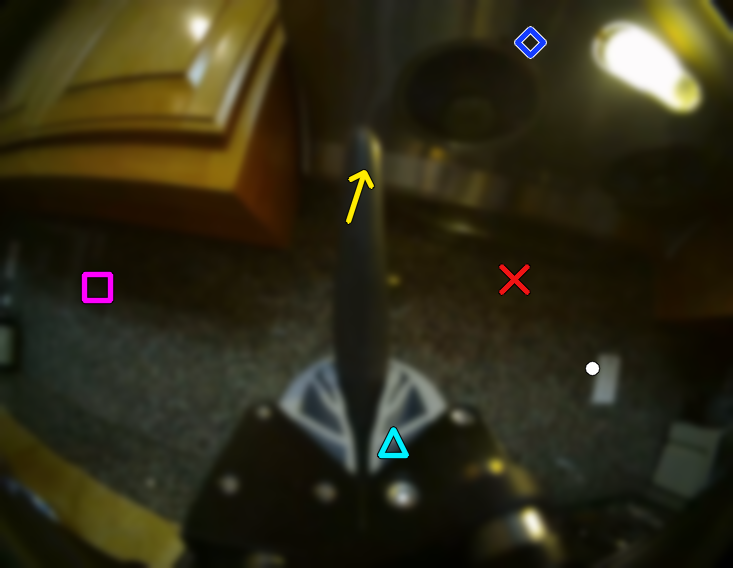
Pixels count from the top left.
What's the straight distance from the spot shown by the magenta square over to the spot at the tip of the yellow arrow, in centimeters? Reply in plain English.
The Euclidean distance from the spot shown by the magenta square to the spot at the tip of the yellow arrow measures 75cm.

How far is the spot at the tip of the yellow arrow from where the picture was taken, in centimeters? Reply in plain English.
The picture puts the spot at the tip of the yellow arrow at a depth of 10cm.

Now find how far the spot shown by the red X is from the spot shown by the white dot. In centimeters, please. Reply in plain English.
Straight-line distance, the spot shown by the white dot to the spot shown by the red X: 28cm.

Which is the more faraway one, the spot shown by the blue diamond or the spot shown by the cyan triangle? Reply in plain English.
Comparing the spot shown by the blue diamond with the spot shown by the cyan triangle, the object at greater depth is the spot shown by the blue diamond.

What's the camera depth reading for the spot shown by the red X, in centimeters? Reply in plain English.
In this image, the depth of the spot shown by the red X is roughly 57cm.

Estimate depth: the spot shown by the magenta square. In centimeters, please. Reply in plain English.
From the lens, the spot shown by the magenta square is about 54cm away.

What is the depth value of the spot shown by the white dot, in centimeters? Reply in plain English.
The spot shown by the white dot is at a depth of 56cm.

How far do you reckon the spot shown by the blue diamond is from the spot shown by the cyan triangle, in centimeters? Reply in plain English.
The distance from the spot shown by the blue diamond to the spot shown by the cyan triangle is 40cm.

